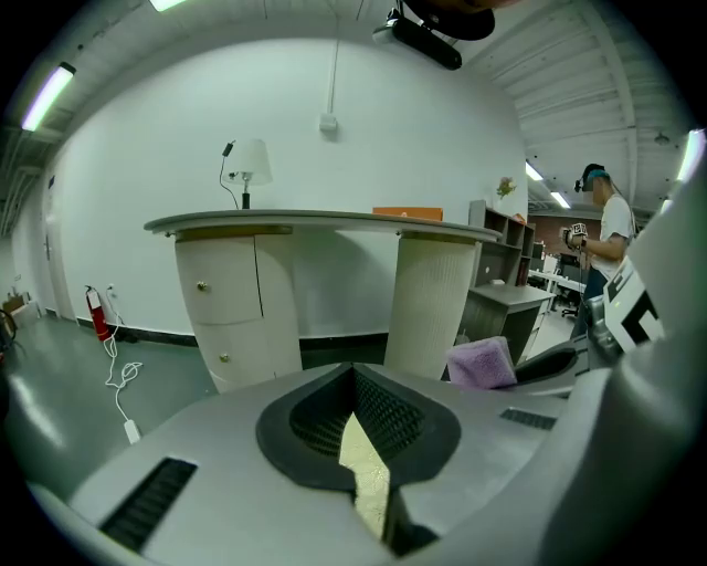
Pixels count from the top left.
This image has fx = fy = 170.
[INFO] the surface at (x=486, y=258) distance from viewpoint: 1088mm
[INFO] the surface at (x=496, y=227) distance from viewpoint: 977mm
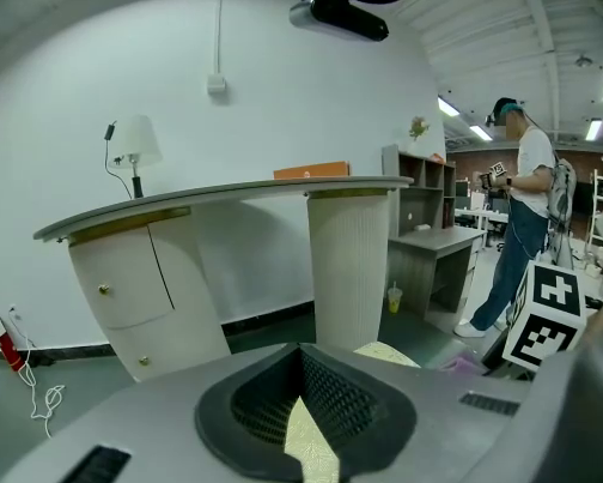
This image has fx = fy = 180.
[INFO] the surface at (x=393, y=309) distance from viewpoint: 1003mm
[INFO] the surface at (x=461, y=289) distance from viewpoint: 1105mm
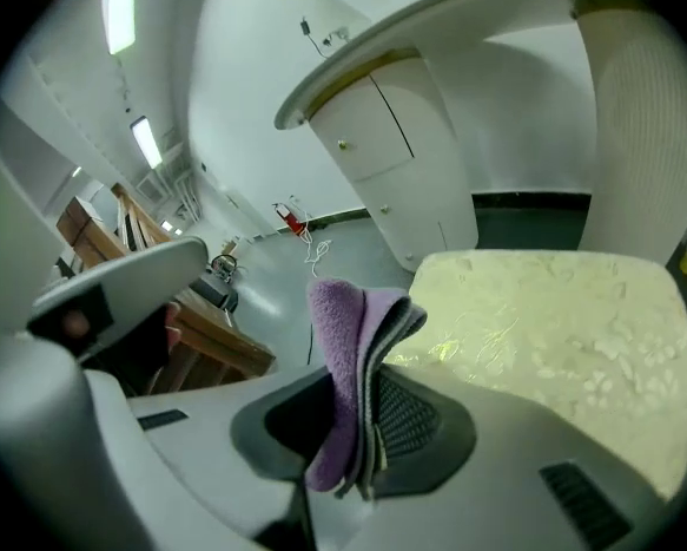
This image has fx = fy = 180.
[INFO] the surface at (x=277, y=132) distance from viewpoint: 1141mm
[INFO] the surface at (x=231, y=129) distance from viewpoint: 1349mm
